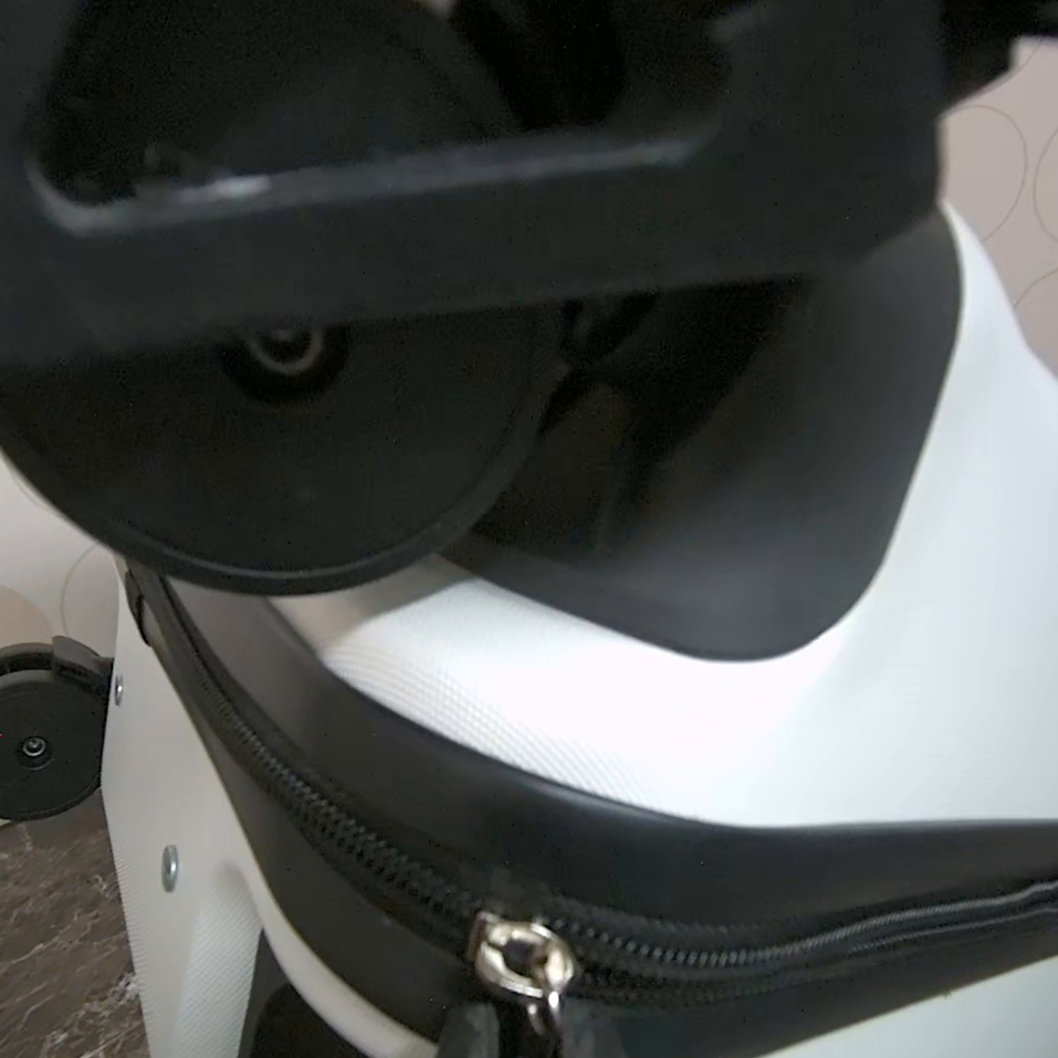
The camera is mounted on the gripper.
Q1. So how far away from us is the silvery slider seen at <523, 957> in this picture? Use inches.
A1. About 4 inches

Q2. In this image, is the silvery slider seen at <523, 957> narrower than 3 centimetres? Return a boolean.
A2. True

